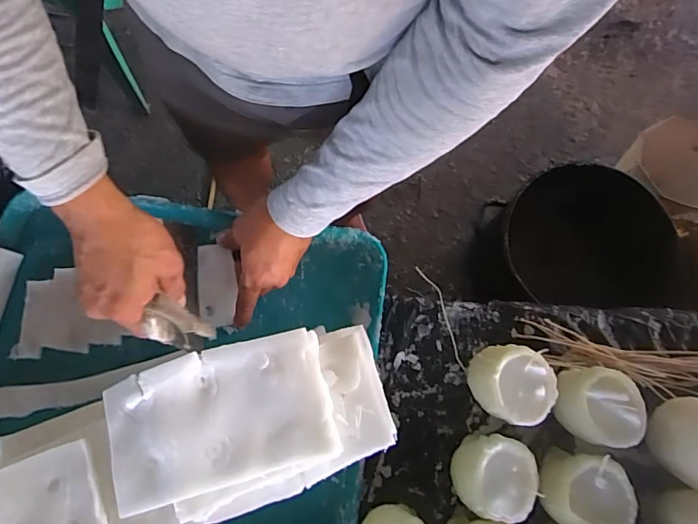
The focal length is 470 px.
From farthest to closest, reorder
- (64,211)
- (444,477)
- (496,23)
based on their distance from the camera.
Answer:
(444,477) > (64,211) > (496,23)

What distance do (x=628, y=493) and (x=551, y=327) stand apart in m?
0.17

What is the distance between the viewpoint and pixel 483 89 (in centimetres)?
31.3

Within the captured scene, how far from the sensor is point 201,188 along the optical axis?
1252 mm

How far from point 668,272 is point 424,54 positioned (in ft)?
2.86

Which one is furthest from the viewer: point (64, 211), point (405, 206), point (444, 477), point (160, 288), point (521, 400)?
point (405, 206)

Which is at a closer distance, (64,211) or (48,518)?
(64,211)

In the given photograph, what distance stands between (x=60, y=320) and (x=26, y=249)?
94mm

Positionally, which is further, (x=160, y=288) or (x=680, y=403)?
(x=680, y=403)

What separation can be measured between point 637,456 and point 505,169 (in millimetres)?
842

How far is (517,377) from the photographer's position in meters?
0.47

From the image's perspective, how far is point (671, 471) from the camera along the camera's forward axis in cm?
49.8

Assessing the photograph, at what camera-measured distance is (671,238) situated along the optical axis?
0.96m

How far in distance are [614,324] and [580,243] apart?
0.76 meters

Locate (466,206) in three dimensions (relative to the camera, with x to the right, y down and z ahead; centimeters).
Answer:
(30.4, -14.9, 122.3)

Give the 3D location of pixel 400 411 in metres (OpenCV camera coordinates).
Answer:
(0.056, 0.159, 0.529)

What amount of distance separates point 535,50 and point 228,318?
0.40 m

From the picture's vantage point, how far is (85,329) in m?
0.52

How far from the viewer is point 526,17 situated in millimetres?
267

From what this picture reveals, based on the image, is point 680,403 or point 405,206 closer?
point 680,403

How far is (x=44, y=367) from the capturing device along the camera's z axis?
1.714 ft

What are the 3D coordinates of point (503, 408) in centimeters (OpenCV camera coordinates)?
(14.7, 13.8, 46.7)

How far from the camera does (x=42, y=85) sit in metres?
0.33
